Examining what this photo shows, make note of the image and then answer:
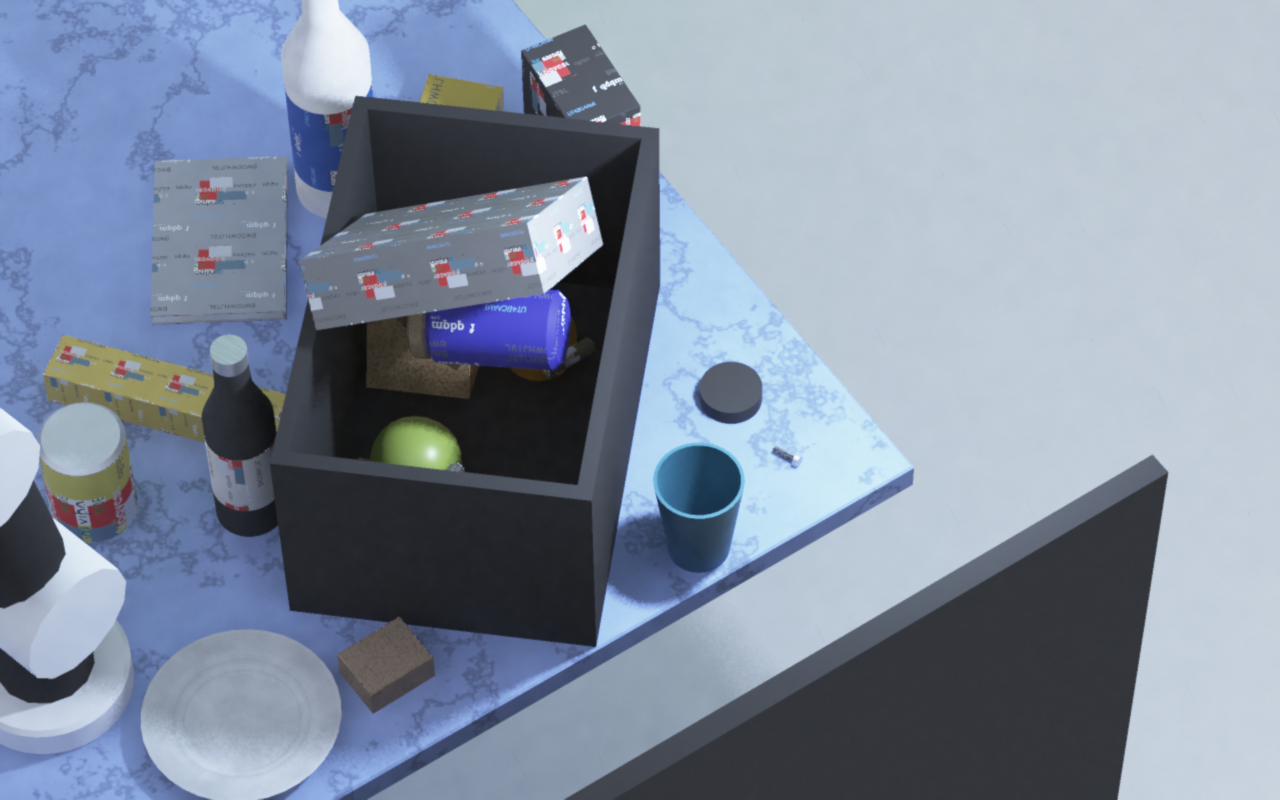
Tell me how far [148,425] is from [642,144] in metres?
0.497

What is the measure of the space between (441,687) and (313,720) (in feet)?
0.364

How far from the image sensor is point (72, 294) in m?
3.972

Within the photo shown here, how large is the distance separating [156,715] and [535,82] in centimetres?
64.7

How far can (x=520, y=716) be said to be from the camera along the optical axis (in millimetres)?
4650

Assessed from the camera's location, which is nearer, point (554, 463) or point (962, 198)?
point (554, 463)

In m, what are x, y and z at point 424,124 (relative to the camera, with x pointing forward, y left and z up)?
(3.814, 0.182, 0.233)

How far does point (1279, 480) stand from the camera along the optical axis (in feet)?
15.777

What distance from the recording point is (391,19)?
163.34 inches

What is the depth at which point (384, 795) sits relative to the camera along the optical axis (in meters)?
4.597

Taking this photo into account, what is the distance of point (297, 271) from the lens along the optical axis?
398.4 cm

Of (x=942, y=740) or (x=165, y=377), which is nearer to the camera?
(x=942, y=740)

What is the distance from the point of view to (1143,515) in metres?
3.471

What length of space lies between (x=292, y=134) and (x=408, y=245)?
378mm

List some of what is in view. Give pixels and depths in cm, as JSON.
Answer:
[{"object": "book", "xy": [219, 240], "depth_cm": 398.9}, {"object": "cap", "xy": [731, 392], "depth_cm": 388.4}]

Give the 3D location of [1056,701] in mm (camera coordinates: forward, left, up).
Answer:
(3627, -335, -242)

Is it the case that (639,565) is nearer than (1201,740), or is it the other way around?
(639,565)

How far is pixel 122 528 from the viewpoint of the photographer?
3.819 m
